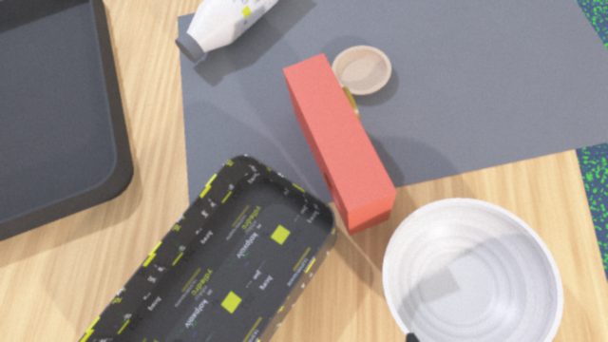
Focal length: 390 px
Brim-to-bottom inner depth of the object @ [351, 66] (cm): 0.8
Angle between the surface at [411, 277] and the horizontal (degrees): 28
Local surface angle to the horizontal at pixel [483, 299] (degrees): 0
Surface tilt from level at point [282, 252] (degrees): 0
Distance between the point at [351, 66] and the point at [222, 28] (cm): 13.9
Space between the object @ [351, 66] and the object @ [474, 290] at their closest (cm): 13.1
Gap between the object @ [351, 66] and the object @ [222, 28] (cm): 10.1
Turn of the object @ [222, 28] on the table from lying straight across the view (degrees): 48
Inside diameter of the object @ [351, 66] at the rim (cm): 5.1
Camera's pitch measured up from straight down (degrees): 24
